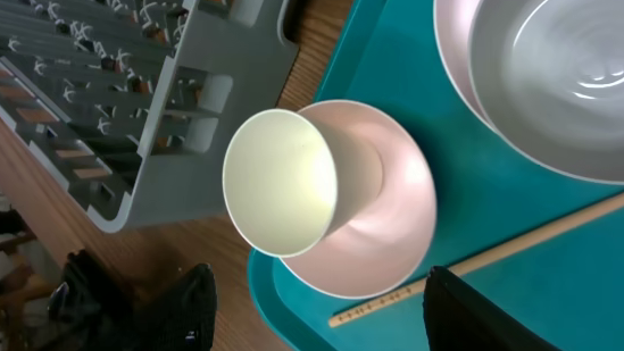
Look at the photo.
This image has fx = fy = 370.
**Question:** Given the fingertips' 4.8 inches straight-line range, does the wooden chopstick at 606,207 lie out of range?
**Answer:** Yes

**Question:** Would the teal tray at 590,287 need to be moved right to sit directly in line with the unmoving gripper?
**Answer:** No

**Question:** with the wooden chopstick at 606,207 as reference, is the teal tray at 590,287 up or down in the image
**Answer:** Down

